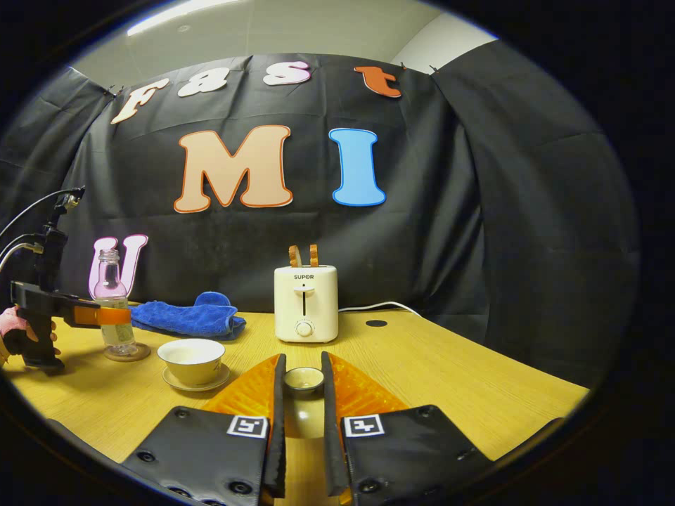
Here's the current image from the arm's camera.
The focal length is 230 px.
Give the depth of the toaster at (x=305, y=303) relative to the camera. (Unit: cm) It's 40.9 centimeters away.
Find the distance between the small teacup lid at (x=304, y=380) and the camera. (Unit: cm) Its depth is about 11.5 centimeters.
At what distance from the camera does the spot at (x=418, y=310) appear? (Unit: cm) 68.3 centimeters.
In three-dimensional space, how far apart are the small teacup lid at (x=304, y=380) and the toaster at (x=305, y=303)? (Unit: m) Best guess: 0.297 meters.
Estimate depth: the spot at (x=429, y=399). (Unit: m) Looks like 0.192 meters.
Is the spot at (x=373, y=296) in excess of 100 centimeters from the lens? no
